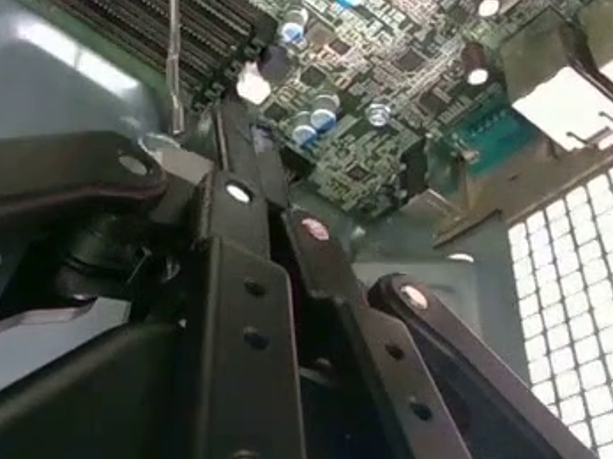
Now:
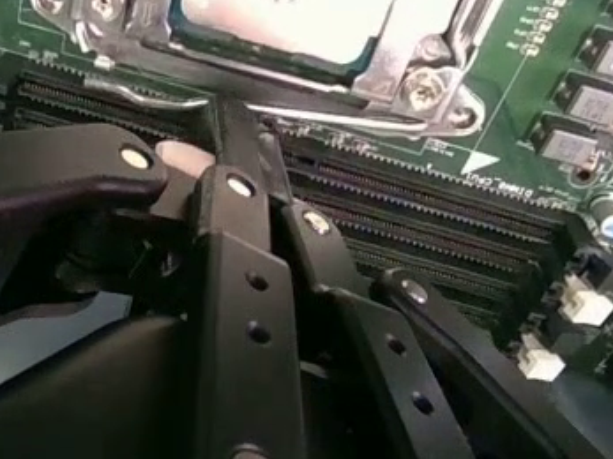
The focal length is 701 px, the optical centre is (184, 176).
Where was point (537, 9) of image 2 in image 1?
out of view
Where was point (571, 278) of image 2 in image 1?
[250, 62]
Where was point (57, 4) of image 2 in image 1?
out of view
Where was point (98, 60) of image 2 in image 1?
out of view
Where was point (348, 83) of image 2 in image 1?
out of view
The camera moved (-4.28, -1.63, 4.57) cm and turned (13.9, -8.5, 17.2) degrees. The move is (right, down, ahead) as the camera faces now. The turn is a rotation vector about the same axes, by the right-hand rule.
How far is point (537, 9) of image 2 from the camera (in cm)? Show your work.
Same point in image 1: out of view, so can't triangulate
Depth ≈ 14.2 cm
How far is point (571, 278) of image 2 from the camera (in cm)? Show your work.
Same point in image 1: (250, 62)
Lens distortion: small
With the camera's turn undone = (250, 62) rotated by (-13.9, 8.5, -17.2) degrees = (343, 200)
Disparity in x = 343 - 571 = -228 px
Pixels from centre = 343 - 184 = 159 px
Depth = (focal length · move right - pixels from centre · move ahead) / disparity = (701 · (-4.28) - 159 · 4.57) / (-228) = (-3000.28 - 726.63) / (-228) = -3726.91 / (-228) = 16.3 cm
